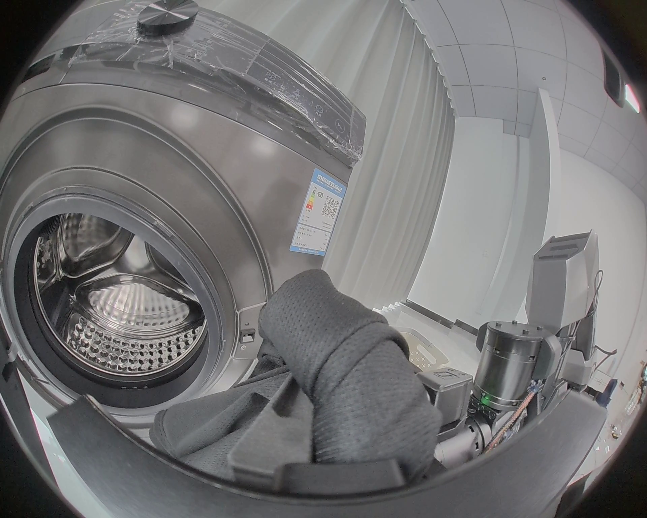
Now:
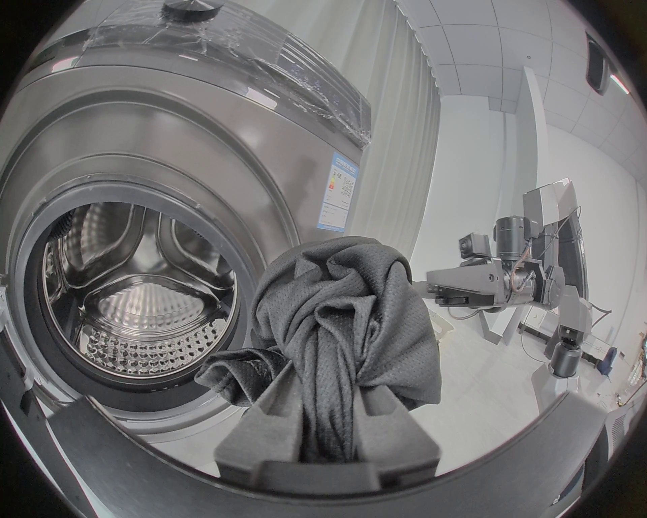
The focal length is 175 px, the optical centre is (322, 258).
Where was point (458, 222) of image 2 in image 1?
[466, 246]
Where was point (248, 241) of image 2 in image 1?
[210, 260]
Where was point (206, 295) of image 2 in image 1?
[192, 302]
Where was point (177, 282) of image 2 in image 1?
[164, 286]
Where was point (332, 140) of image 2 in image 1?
[311, 155]
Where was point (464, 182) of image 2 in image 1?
[474, 205]
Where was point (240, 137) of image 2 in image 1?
[204, 154]
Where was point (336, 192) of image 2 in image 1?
[315, 212]
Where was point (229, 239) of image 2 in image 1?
[188, 257]
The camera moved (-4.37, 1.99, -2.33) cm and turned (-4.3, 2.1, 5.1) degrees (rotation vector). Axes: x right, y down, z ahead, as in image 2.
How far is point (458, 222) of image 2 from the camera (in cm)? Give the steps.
In image 1: (466, 246)
Lens distortion: too large to triangulate
Depth ≈ 180.3 cm
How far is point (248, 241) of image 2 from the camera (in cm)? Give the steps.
In image 1: (210, 260)
Lens distortion: too large to triangulate
Depth ≈ 18.7 cm
